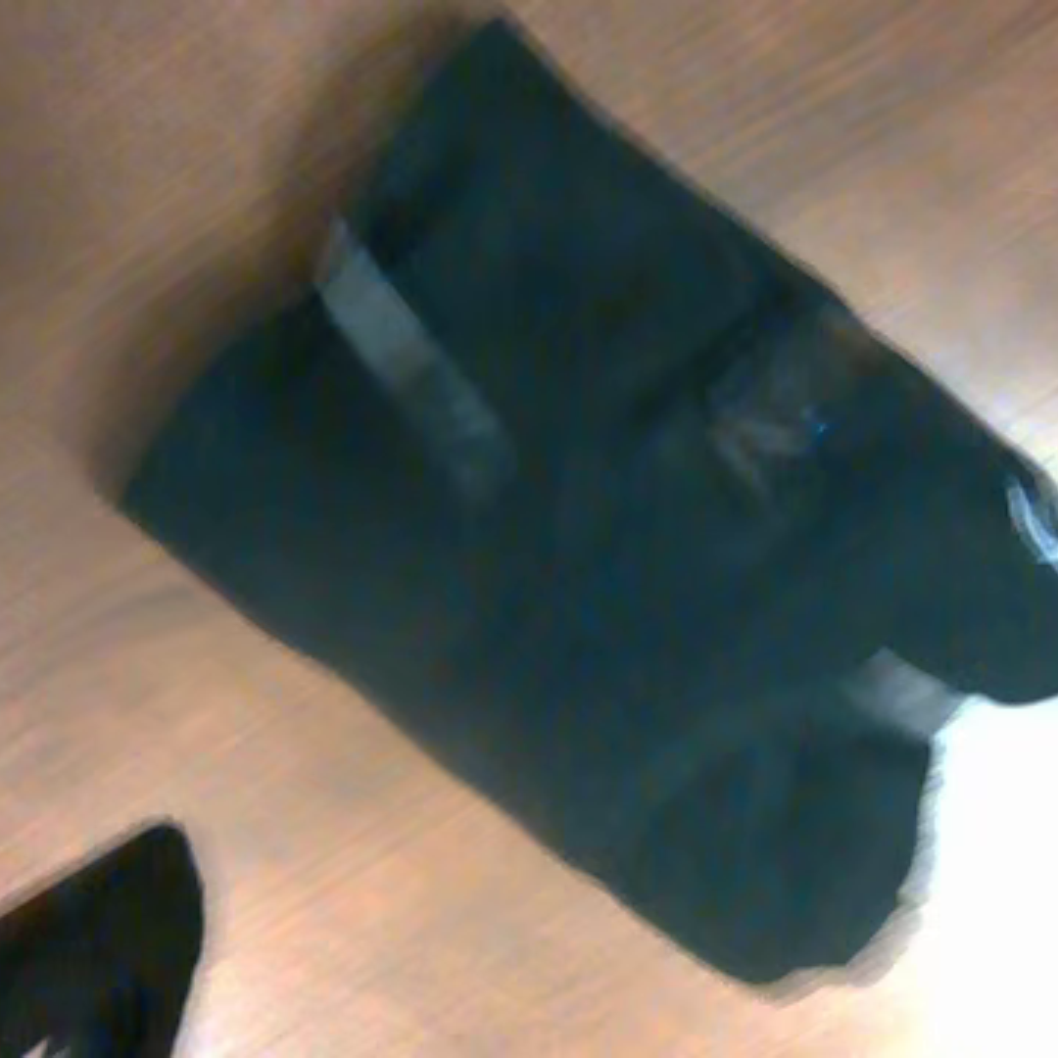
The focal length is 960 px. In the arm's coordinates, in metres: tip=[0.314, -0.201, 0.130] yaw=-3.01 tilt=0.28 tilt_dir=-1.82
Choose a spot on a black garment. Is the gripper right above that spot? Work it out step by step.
Black garment: at (562, 474)
Where the gripper would land: (548, 599)
Error right in the picture: about 0.004 m
Error up in the picture: about 0.027 m
Picture right, in the arm's axes = (cos(yaw), sin(yaw)) = (cos(-3.01), sin(-3.01)) = (-0.991, -0.131)
Picture up, in the arm's axes = (-sin(yaw), cos(yaw)) = (0.131, -0.991)
Move = error right * picture right + error up * picture up = 0.004 * (-0.991, -0.131) + 0.027 * (0.131, -0.991) = (0.000, -0.027) m
New position = tip + move = (0.314, -0.201) + (0.000, -0.027) = (0.314, -0.228) m
Length of the move = sqrt(0.000^2 + (-0.027)^2) = 0.027 m
Lined up (within 0.02 m)? 0.027 >= 0.02, so no
